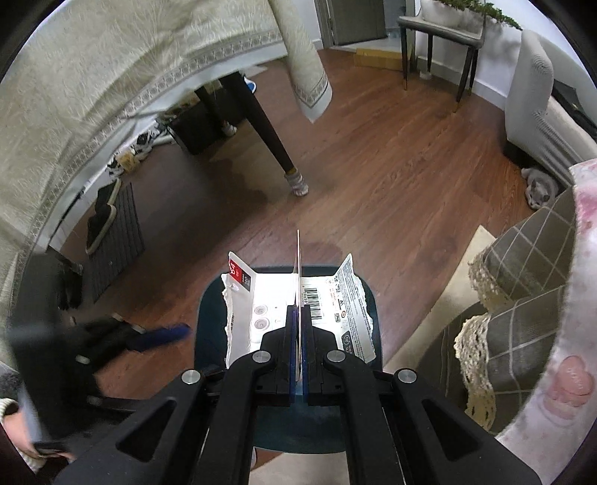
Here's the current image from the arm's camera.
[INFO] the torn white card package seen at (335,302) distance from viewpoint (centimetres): 17
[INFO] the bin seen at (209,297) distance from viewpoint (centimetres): 29
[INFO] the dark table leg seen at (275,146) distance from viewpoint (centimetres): 53
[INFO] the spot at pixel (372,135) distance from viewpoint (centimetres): 76
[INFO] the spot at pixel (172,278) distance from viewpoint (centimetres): 65
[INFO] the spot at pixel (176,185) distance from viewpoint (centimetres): 86
